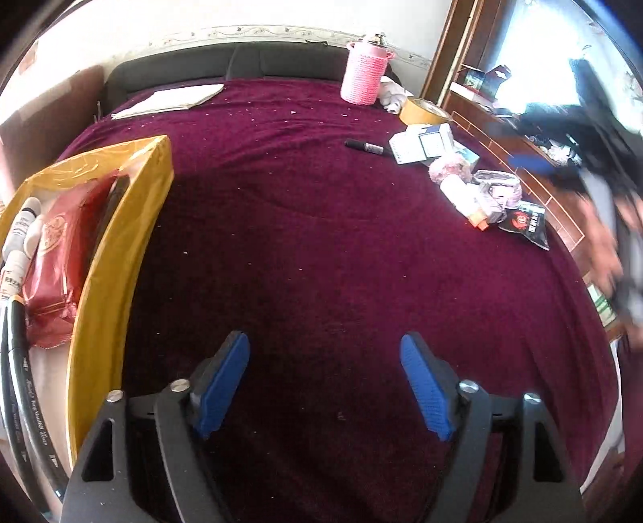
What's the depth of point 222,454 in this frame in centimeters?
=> 8.6 cm
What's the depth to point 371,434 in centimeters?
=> 10.5 cm
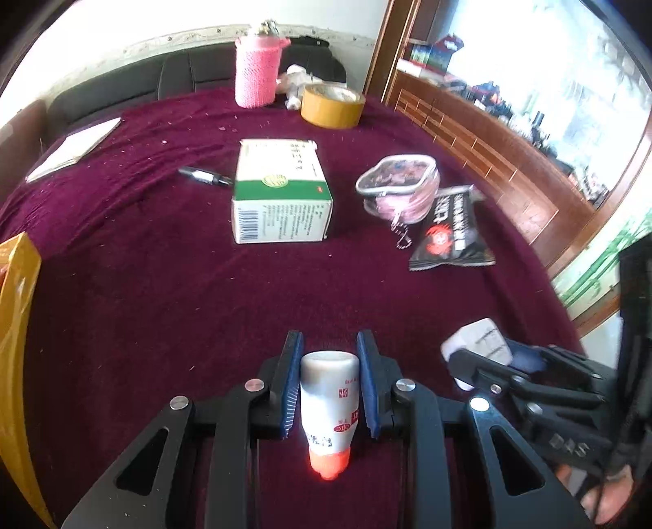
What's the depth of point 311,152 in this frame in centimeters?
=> 21.3 cm
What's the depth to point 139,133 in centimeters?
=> 28.0 cm
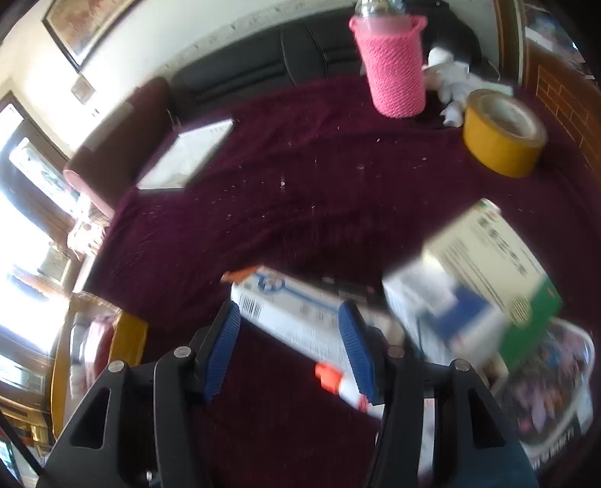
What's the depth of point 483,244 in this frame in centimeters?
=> 10.8 cm
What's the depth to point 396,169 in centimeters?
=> 21.0 cm
